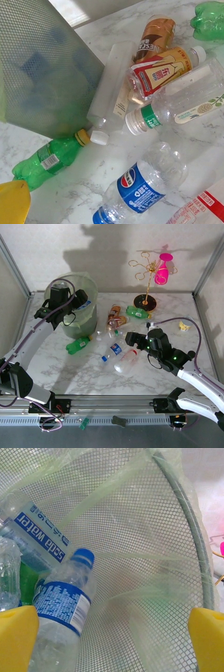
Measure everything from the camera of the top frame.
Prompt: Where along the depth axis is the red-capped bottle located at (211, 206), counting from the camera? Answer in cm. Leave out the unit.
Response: 21.1

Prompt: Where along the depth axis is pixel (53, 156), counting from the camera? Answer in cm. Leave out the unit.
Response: 38.6

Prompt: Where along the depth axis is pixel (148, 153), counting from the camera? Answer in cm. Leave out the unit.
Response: 27.7

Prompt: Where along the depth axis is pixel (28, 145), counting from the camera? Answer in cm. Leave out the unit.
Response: 53.7

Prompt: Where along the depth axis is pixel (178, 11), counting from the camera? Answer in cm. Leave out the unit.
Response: 43.6

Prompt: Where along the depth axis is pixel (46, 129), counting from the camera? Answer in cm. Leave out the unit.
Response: 38.9

